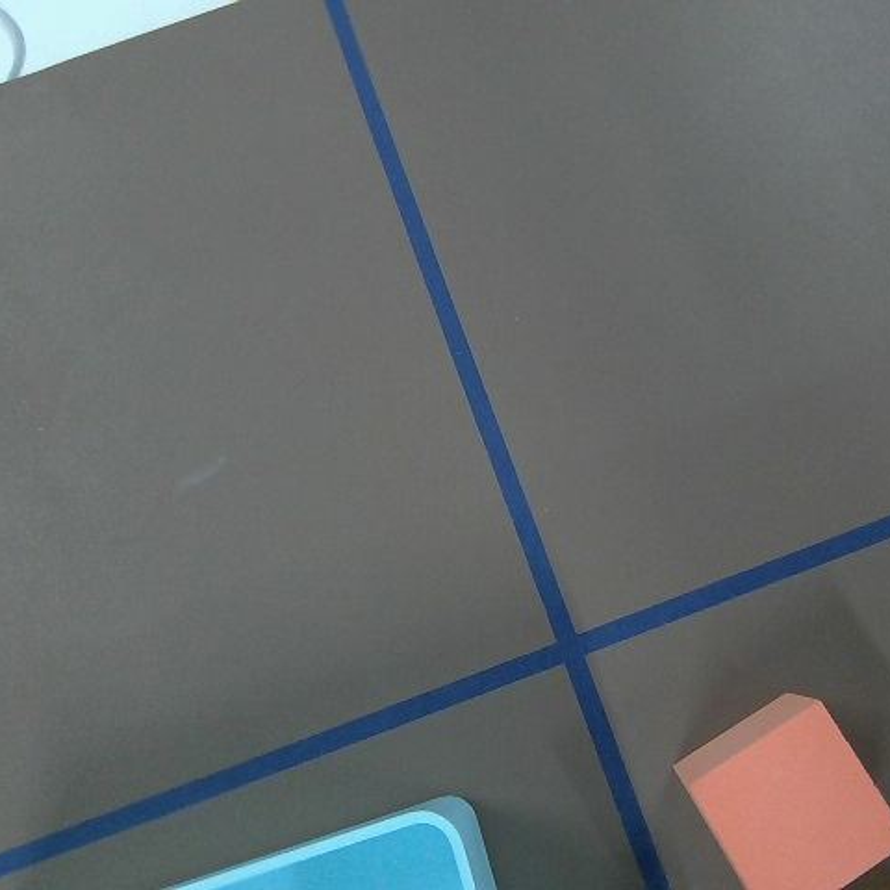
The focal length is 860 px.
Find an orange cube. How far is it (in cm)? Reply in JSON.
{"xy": [798, 816], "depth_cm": 34.0}
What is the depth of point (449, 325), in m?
0.451
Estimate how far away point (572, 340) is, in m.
0.447
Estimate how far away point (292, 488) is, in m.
0.434
